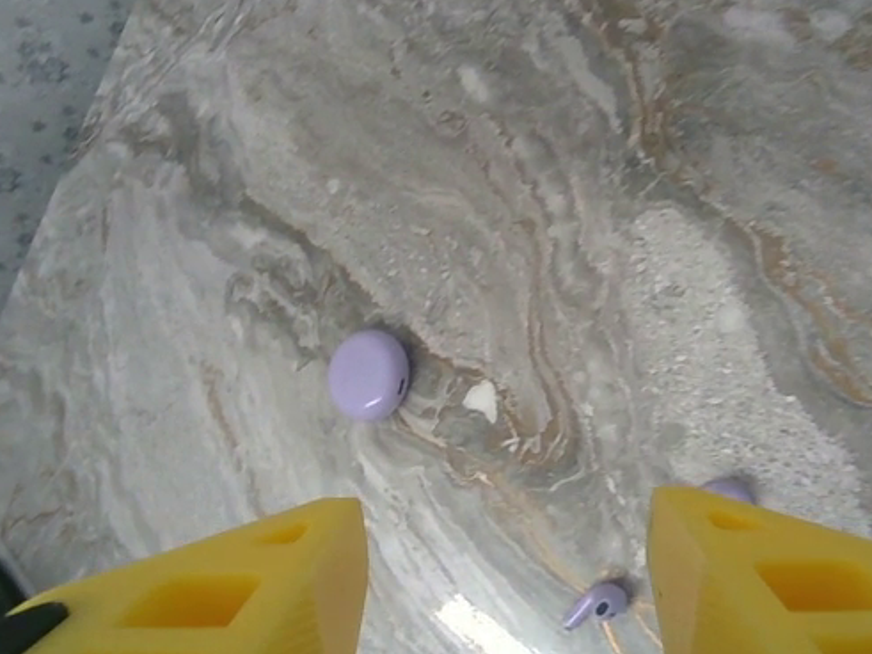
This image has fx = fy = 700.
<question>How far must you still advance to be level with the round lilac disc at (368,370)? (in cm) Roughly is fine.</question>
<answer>23 cm</answer>
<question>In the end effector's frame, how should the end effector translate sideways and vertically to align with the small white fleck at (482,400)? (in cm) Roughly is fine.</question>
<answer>1 cm left, then 14 cm down</answer>
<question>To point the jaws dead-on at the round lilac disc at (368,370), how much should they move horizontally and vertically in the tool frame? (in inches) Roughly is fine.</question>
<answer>3 in left, then 6 in down</answer>
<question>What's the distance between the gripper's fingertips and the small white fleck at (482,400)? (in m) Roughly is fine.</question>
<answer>0.26 m</answer>
